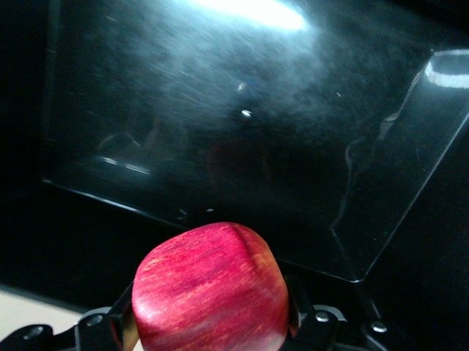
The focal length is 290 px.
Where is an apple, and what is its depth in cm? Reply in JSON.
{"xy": [209, 292], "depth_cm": 12.0}
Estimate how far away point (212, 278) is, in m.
0.124
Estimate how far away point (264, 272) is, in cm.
13.1
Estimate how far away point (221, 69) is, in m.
0.199
